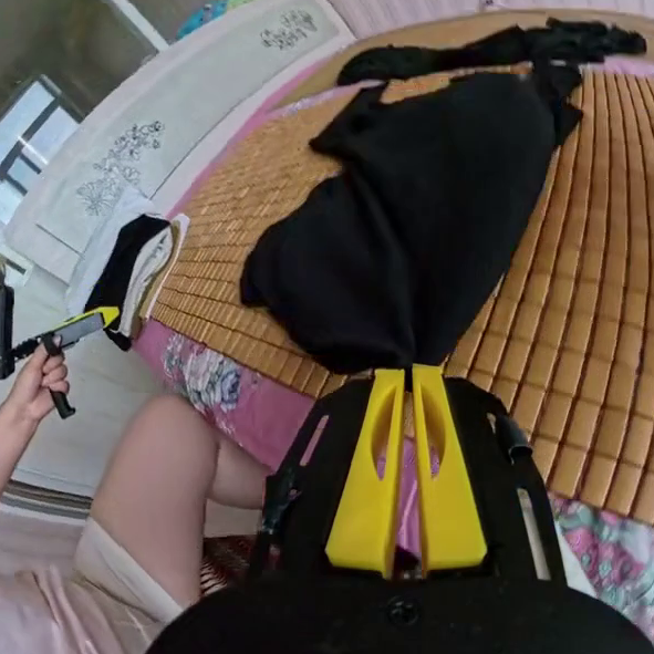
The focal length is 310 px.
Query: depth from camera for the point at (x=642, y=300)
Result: About 18.1cm.
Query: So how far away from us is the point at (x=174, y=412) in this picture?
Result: About 47.7cm.
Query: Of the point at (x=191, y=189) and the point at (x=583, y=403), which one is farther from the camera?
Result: The point at (x=191, y=189).
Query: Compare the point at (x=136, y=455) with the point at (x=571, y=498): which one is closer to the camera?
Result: The point at (x=571, y=498).
